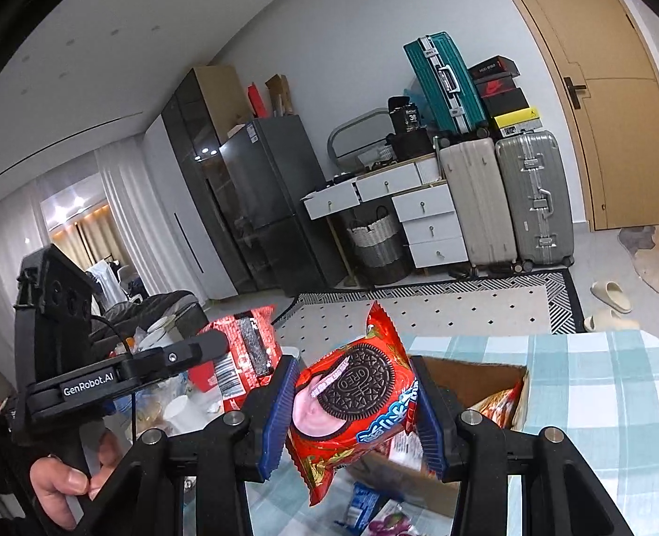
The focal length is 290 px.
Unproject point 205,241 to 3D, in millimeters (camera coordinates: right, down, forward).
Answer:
(-1302, -291, 2814)

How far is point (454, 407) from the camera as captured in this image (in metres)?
0.076

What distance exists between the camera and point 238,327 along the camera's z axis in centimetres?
20.1

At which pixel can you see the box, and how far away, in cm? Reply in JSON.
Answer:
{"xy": [469, 381], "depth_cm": 29.7}

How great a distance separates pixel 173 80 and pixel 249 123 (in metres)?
1.351

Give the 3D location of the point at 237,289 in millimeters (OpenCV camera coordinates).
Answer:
(-962, 209, 2913)

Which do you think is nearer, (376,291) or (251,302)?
(376,291)

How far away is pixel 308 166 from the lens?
2105mm

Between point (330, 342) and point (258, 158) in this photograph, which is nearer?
point (330, 342)

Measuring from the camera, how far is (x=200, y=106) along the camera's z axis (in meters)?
2.015

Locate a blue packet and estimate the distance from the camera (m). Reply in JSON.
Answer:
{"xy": [362, 503], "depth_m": 0.238}

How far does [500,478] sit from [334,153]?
2254mm

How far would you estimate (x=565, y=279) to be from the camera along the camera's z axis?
112.4 cm

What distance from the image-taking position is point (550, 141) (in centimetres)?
101.0

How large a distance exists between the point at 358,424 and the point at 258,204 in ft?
7.160

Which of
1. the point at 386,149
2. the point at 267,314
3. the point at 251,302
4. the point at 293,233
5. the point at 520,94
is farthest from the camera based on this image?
the point at 251,302

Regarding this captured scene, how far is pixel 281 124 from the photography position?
1933 mm

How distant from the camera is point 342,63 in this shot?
1.740m

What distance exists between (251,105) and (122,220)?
1958mm

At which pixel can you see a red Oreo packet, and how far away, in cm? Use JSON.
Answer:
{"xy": [352, 395], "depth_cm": 9.5}
